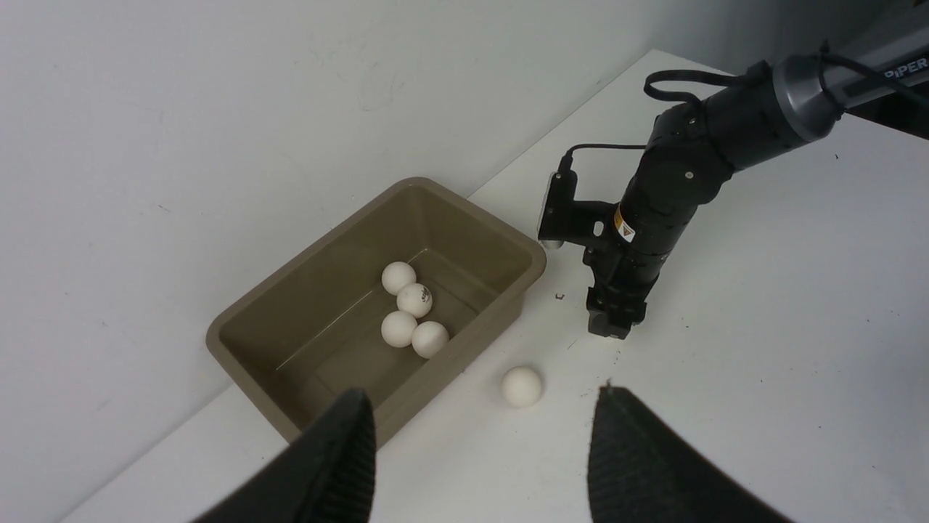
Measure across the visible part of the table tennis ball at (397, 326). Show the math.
Physical size ≈ 3.9 cm
Opposite edges: (391, 346), (403, 311)
Size in the image = √((403 − 391)² + (346 − 311)²) = 37 px
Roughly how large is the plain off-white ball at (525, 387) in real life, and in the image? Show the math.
Physical size ≈ 3.9 cm
Opposite edges: (501, 387), (542, 387)
Size in the image = 542 − 501 = 41 px
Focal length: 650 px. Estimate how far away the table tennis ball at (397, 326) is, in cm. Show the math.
Depth = focal length × physical size / size in the image = 650 × 3.9 / 37 = 68.5 cm
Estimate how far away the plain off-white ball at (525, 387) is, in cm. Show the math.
Depth = focal length × physical size / size in the image = 650 × 3.9 / 41 = 61.8 cm
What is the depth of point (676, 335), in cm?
67.2
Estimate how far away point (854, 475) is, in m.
0.554
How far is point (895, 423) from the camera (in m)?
0.577
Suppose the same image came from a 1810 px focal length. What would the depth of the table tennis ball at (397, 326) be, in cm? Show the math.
Depth = focal length × physical size / size in the image = 1810 × 3.9 / 37 = 190.8 cm
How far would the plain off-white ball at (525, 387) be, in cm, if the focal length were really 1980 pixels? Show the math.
Depth = focal length × physical size / size in the image = 1980 × 3.9 / 41 = 188.3 cm
